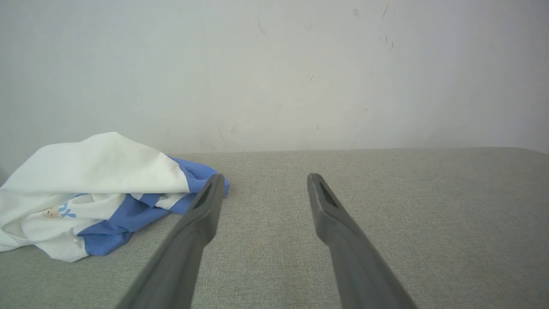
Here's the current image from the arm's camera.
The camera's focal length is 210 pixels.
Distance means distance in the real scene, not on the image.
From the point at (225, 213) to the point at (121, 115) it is 462 mm.
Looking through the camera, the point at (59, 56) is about 467 mm away.
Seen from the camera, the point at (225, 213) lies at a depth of 286 mm.
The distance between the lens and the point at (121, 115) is 549 mm.
